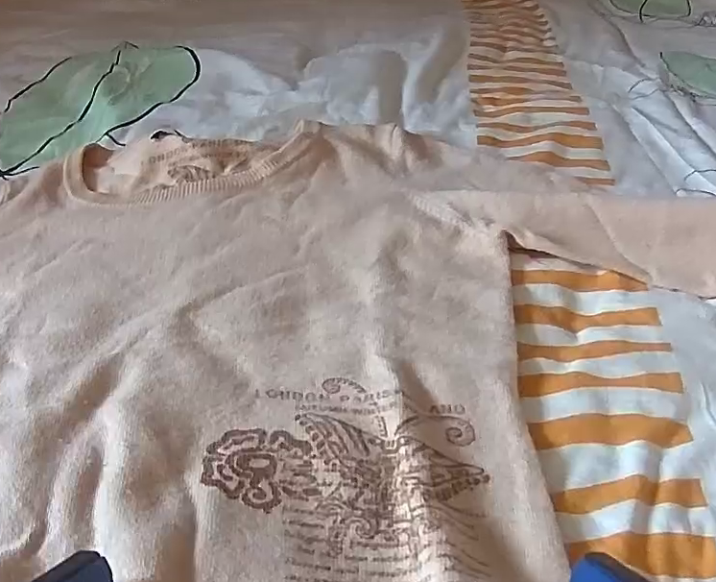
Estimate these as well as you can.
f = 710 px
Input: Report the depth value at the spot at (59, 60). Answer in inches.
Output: 30.3 inches
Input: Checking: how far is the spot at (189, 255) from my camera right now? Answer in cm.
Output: 41.6 centimeters
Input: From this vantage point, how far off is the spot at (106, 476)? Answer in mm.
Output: 279 millimeters
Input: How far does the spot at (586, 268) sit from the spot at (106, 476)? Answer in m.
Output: 0.282 meters
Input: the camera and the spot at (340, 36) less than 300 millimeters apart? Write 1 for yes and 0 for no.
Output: 0
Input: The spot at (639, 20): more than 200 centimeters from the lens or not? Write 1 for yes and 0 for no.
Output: 0
